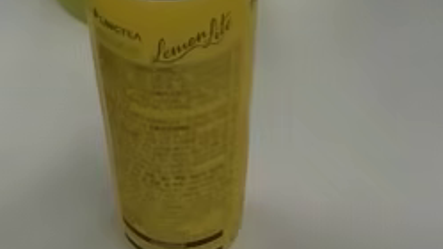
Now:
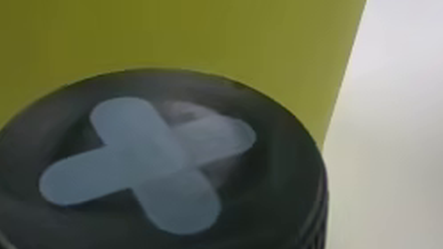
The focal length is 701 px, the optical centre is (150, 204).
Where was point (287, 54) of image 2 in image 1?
out of view
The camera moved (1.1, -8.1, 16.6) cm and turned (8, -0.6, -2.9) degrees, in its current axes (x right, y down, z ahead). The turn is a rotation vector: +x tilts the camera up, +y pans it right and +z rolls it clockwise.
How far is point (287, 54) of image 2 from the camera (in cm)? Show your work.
In image 1: out of view, so can't triangulate
Estimated depth ≈ 24.2 cm
